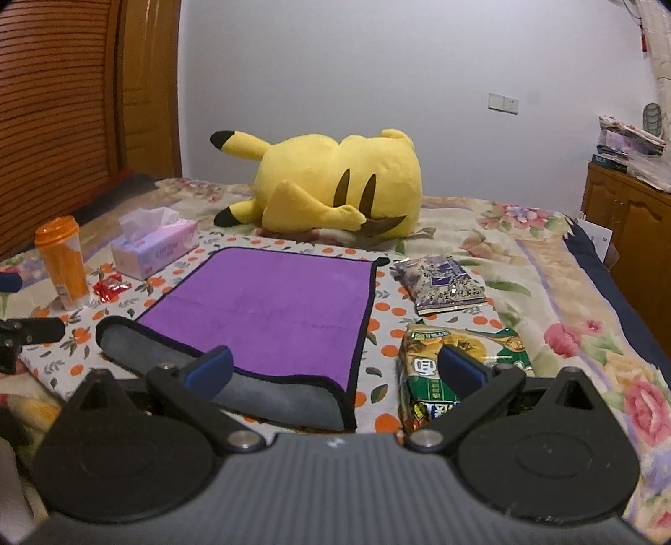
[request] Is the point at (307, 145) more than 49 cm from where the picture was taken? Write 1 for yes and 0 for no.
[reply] 1
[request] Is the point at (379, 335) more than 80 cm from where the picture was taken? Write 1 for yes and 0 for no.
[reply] 0
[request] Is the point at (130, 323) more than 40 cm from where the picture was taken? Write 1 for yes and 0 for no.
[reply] 0
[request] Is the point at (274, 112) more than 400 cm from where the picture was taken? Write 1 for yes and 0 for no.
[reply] 0
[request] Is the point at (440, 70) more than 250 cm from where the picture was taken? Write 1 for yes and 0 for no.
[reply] 0
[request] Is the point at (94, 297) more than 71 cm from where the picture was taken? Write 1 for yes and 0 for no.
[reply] 0
